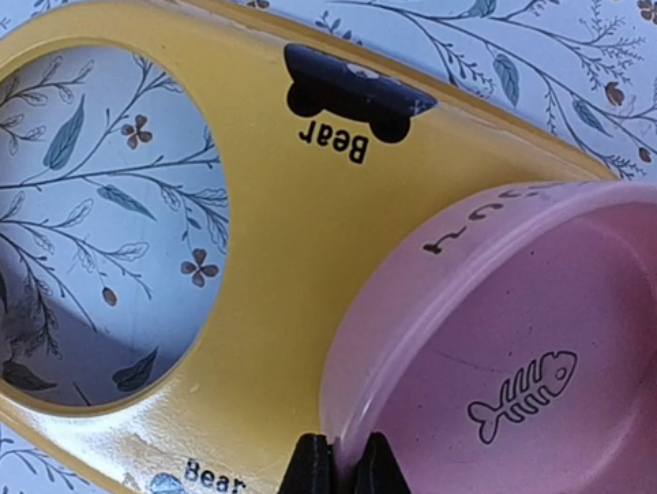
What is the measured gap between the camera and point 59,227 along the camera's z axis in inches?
7.01

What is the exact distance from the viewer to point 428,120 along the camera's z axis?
5.23 inches

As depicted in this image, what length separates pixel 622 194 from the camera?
7.9cm

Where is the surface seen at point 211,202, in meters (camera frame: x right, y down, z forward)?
(-0.046, -0.017, 0.177)

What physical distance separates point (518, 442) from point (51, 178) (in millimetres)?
208

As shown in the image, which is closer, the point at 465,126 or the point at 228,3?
the point at 465,126

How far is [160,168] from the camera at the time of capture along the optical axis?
0.583ft

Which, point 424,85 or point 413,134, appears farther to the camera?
point 424,85

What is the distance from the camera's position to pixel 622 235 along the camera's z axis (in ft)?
0.382

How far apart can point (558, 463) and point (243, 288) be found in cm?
11.5

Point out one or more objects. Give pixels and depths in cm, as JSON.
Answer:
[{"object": "pink bowl", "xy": [554, 396], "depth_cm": 12.7}]

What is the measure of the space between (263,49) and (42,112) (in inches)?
4.68

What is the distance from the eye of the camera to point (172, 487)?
13.4cm

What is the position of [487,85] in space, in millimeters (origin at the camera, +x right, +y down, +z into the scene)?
(66, -66, 176)

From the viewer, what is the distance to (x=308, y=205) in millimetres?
132

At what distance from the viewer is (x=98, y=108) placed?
7.01 inches

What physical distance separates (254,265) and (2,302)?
0.139 m

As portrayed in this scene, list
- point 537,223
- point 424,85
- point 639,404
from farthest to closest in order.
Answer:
point 424,85
point 639,404
point 537,223
